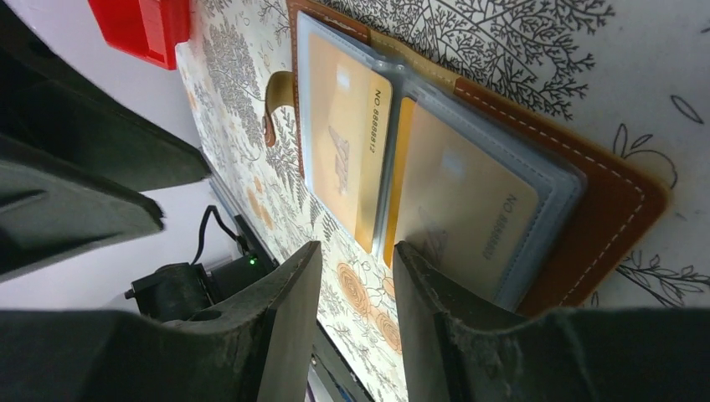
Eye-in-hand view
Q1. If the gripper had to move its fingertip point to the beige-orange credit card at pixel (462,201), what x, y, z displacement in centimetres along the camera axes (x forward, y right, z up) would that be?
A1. (-4.3, 3.2, 1.9)

